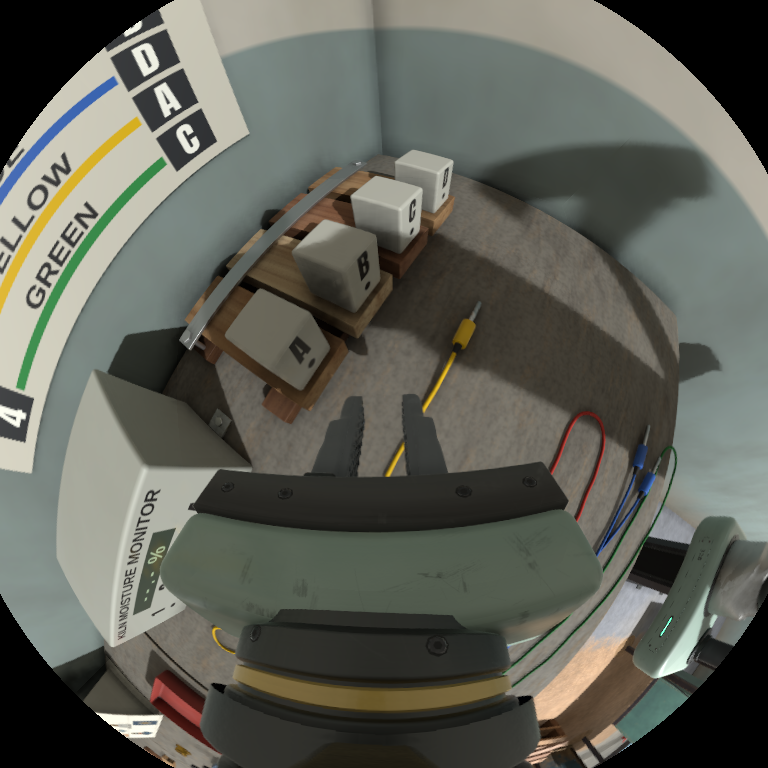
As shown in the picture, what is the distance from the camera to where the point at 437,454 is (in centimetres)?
10.2

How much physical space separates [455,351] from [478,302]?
62mm

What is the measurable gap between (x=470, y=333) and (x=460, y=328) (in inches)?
0.41

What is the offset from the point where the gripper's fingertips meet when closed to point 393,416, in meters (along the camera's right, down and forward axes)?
(0.009, 0.013, 0.065)

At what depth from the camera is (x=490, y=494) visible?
0.209 ft

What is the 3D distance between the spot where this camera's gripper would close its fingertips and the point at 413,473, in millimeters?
73

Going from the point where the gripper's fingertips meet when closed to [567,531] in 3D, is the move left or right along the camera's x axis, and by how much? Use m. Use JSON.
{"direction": "right", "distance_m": 0.045}

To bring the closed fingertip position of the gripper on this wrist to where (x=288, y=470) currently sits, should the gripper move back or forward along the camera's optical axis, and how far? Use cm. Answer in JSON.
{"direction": "forward", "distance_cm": 5.6}

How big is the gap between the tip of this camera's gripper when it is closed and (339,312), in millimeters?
97

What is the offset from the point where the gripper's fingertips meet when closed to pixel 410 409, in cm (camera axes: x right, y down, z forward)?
(1.5, -0.2, -2.4)

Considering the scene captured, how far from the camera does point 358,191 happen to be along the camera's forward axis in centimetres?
18.3

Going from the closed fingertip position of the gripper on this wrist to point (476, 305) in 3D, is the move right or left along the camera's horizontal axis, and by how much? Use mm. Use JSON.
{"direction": "right", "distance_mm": 92}

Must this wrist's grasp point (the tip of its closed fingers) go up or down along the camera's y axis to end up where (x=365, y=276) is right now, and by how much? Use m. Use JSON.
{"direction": "up", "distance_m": 0.097}

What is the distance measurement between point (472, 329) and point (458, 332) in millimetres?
15

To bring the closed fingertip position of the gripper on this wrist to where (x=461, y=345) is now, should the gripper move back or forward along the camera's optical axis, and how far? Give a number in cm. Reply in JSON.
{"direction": "forward", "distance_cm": 7.0}

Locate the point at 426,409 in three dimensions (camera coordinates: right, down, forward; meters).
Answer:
(0.037, 0.022, 0.229)

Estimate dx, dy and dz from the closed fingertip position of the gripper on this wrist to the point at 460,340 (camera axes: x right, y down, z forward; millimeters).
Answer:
(70, -55, 66)

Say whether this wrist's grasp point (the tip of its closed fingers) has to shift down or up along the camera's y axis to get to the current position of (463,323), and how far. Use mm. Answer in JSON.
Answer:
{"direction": "up", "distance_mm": 73}

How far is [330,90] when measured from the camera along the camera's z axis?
183 millimetres

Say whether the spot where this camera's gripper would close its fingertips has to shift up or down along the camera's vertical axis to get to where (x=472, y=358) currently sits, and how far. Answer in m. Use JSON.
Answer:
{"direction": "up", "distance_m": 0.040}
